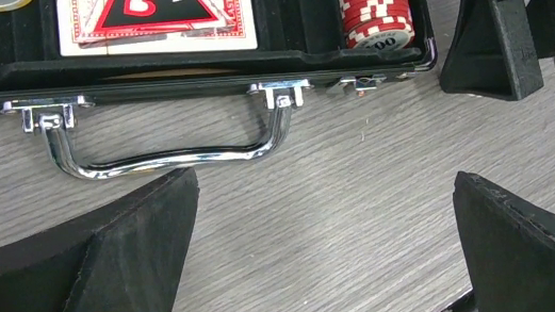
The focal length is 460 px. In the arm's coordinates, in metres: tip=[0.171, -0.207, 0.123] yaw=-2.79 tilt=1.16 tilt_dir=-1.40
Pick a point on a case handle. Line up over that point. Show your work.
Case handle: pixel (48, 113)
Spot straight below the gripper: (247, 205)
Error right in the picture ~ -0.094 m
Error up in the picture ~ 0.032 m
Picture right, in the arm's axes = (cos(yaw), sin(yaw)) = (cos(-2.79), sin(-2.79)) = (-0.939, -0.344)
Picture up, in the arm's axes = (-sin(yaw), cos(yaw)) = (0.344, -0.939)
Move = error right * picture right + error up * picture up = -0.094 * (-0.939, -0.344) + 0.032 * (0.344, -0.939) = (0.099, 0.002) m
New position = tip + move = (0.171, -0.207) + (0.099, 0.002) = (0.270, -0.205) m
Distance to move = sqrt(0.099**2 + 0.002**2) = 0.099 m
Lined up before the move (within 0.02 m)? 0.099 >= 0.02, so no
